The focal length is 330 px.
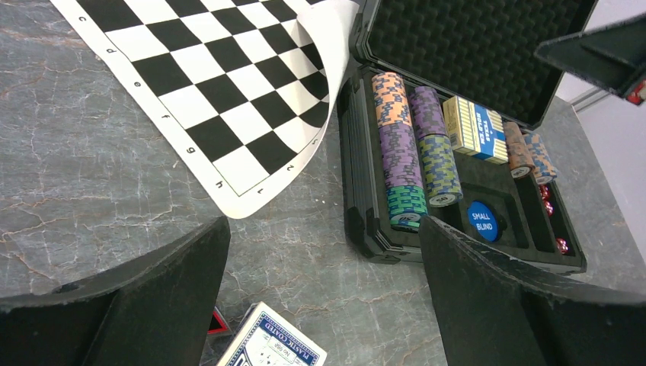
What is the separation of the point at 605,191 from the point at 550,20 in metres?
0.427

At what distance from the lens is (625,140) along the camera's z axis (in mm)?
731

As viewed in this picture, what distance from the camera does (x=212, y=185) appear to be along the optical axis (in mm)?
274

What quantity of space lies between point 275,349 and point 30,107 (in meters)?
0.245

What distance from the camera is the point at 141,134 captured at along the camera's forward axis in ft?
0.865

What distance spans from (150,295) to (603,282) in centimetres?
66.8

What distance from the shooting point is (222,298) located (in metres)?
0.243

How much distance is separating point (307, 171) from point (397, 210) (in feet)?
0.323

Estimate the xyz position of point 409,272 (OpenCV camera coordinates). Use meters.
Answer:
(0.084, 0.091, 0.338)

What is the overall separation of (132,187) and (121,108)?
2.77 inches

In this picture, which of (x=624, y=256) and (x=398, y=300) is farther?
(x=624, y=256)

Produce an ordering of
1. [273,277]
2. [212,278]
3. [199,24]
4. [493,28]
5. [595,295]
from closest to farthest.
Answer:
[595,295] < [212,278] < [273,277] < [199,24] < [493,28]

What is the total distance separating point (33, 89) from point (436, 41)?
0.407 meters

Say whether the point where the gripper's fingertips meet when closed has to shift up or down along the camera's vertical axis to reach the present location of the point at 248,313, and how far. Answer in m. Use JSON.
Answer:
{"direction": "down", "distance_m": 0.076}

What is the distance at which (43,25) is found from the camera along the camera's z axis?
262 millimetres

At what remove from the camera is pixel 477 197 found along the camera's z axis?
38.0 cm

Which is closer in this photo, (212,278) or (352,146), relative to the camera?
(212,278)

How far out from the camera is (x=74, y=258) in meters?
0.210

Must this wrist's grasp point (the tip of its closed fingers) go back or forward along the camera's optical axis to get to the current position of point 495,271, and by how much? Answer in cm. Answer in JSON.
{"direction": "back", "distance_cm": 6.4}

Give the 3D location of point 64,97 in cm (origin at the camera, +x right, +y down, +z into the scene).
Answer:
(-20.0, -6.6, 24.7)

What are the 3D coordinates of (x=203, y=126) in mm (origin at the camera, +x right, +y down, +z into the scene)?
(-111, -51, 292)

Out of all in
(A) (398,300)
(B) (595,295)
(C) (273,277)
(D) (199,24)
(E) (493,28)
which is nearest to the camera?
(B) (595,295)

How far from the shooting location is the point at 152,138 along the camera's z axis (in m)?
0.267

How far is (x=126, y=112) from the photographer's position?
0.265 meters

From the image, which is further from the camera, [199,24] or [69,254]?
[199,24]

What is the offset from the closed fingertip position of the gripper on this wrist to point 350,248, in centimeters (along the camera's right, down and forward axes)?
(2.4, 4.3, 16.7)

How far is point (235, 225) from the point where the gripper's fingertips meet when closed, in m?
0.143
